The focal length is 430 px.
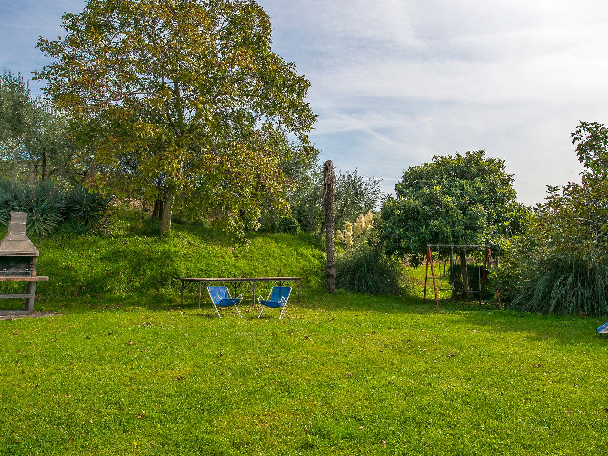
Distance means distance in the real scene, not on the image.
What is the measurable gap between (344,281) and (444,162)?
5.28 metres

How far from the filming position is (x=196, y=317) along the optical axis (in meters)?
9.48

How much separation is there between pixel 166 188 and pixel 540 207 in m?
10.9

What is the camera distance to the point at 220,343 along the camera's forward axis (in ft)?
22.4

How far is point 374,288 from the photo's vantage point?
14.1m

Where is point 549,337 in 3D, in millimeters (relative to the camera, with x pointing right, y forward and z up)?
(4309, 7446, -1915)

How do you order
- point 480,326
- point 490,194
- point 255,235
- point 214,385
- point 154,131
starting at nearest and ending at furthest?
1. point 214,385
2. point 480,326
3. point 154,131
4. point 490,194
5. point 255,235

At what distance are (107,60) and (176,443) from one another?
397 inches

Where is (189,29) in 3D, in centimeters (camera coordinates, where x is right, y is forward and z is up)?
(-307, 1142, 533)

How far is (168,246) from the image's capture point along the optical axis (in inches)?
520

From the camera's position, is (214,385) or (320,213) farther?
(320,213)

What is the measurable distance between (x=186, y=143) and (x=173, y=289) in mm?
3981

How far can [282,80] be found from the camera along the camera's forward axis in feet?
43.0

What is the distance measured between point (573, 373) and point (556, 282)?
537cm

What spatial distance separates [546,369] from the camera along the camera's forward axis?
551 centimetres

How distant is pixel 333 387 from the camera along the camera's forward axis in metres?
4.87

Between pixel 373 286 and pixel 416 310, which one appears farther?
pixel 373 286

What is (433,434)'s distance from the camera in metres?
3.74

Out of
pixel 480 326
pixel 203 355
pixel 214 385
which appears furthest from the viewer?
pixel 480 326

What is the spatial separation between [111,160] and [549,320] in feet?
35.2

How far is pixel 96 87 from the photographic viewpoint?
10.8 meters

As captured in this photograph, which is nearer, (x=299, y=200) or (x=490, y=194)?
(x=490, y=194)

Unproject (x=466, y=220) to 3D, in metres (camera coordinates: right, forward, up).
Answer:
(4.83, 12.58, 0.24)
